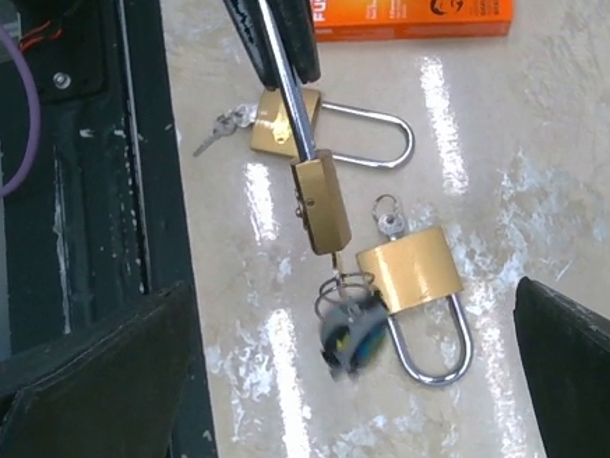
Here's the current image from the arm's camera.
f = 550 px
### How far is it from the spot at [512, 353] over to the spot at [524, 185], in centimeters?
12.6 cm.

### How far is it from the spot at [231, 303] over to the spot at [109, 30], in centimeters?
26.1 cm.

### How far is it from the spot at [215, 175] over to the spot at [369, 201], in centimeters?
12.7 cm.

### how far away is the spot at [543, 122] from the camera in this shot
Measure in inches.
16.1 in.

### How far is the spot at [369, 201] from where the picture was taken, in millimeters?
424 mm.

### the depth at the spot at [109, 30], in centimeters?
48.9 cm.

